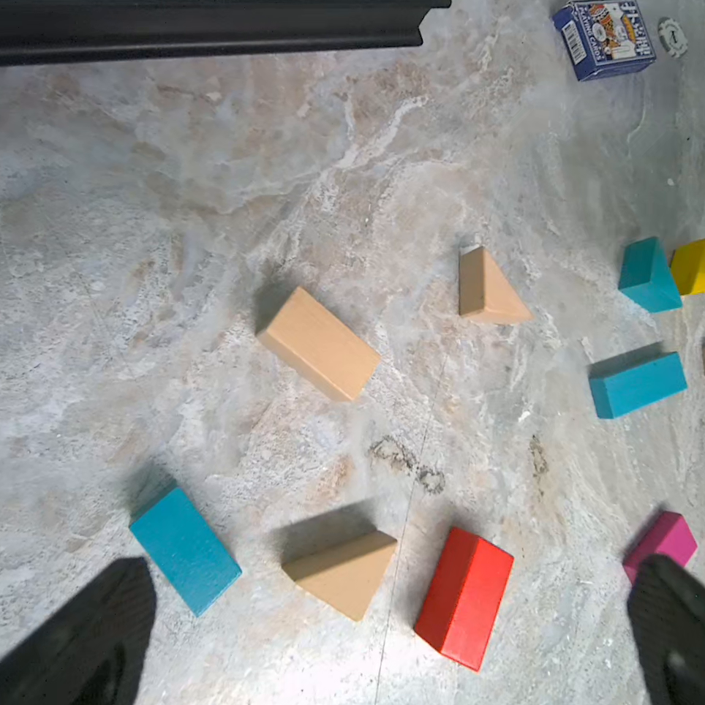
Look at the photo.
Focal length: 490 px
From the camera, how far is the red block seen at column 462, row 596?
0.268 m
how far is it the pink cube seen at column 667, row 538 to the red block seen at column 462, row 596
0.185 m
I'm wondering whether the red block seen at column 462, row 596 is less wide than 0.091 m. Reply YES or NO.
YES
